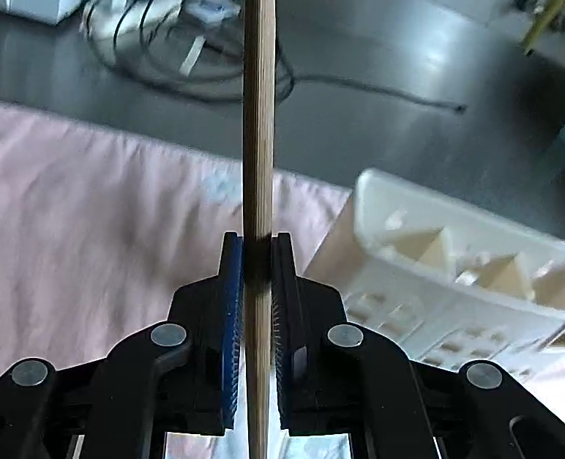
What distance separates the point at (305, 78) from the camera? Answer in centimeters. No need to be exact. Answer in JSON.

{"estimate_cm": 63}

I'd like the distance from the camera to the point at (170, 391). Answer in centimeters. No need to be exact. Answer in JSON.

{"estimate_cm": 8}

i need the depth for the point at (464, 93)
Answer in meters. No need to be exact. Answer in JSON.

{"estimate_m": 0.83}

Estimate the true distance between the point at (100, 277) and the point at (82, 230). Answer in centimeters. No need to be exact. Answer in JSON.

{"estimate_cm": 4}

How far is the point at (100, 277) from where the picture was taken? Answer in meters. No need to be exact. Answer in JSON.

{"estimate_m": 0.30}

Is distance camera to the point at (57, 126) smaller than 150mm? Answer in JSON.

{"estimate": false}

